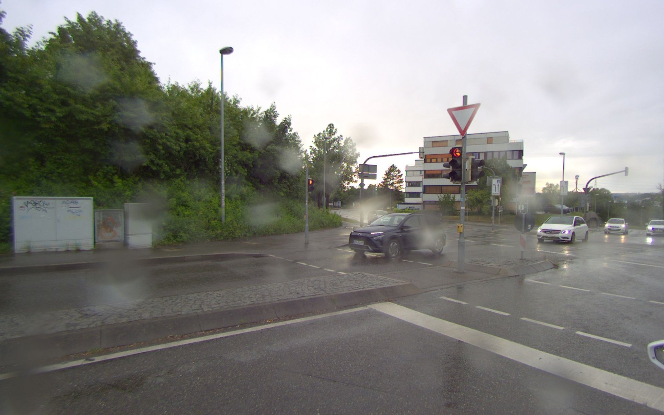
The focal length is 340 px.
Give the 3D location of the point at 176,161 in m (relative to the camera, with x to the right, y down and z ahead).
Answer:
(-7.99, -2.37, 17.22)

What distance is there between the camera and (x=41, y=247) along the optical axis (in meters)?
9.81

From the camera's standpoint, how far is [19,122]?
12.1 metres

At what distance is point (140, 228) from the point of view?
11.4 m

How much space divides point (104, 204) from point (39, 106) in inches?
148

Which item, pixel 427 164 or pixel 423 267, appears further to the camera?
pixel 427 164

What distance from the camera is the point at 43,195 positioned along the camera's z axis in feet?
32.2

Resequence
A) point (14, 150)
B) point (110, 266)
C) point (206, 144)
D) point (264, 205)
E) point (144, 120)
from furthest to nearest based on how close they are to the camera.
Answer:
point (264, 205)
point (206, 144)
point (144, 120)
point (14, 150)
point (110, 266)

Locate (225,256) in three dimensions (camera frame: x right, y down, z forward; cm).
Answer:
(-339, 138, 1060)

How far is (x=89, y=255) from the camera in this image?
34.4ft

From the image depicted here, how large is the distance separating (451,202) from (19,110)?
64.7m

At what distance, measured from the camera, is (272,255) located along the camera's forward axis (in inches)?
432

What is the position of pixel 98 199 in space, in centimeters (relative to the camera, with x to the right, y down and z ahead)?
(-878, -39, 1267)

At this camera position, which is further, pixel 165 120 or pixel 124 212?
pixel 165 120

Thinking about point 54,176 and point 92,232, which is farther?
point 54,176

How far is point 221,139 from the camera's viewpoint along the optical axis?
1862cm

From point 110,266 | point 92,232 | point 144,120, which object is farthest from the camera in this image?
point 144,120

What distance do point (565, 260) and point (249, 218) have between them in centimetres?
1292

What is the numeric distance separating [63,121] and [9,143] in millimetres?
1711

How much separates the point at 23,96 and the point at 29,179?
8.98ft

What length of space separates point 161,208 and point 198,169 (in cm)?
535

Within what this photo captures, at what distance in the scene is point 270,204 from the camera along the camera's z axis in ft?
69.4

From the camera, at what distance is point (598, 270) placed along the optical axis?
9.08 meters
